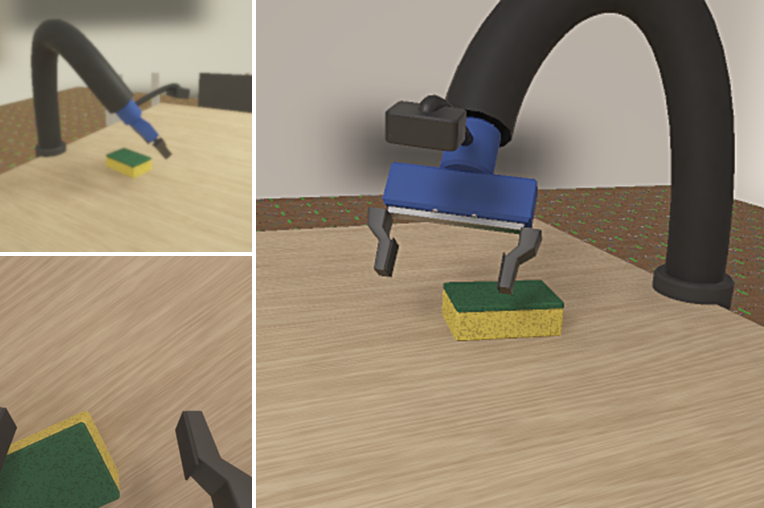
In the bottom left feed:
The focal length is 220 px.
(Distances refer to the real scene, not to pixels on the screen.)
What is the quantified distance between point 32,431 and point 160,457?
0.113 meters

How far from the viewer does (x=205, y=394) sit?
18.6 centimetres

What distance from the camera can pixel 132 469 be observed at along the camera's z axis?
19.4 centimetres

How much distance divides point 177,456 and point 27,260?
200mm

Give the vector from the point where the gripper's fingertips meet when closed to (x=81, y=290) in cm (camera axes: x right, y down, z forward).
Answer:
(-1.7, -9.1, 4.3)

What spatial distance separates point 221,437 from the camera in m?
0.194

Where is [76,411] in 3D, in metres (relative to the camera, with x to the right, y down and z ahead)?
(-0.041, 0.024, 0.181)

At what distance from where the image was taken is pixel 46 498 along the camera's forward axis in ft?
0.513

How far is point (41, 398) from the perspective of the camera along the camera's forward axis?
0.177 meters

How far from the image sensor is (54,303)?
0.166 metres

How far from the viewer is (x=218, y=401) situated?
0.618 ft

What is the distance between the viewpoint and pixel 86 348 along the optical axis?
173 millimetres

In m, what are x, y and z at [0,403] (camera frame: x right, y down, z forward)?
(-0.103, 0.018, 0.176)

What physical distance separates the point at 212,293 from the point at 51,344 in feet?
0.439

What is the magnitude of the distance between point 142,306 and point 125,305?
0.014 meters

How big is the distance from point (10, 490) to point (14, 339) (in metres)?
0.113

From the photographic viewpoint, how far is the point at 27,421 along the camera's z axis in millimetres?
180

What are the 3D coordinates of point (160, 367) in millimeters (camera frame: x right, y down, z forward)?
(29, -12, 180)

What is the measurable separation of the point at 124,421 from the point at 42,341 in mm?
94
